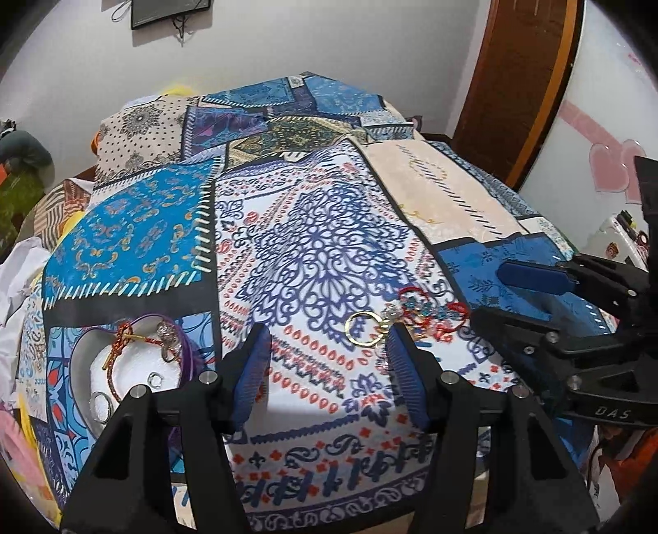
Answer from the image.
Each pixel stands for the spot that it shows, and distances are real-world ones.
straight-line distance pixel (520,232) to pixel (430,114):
1.989 meters
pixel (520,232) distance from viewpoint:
0.218 meters
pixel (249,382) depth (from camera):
0.085 meters
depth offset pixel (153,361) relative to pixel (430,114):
-1.568 meters
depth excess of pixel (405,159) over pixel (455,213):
0.081 meters
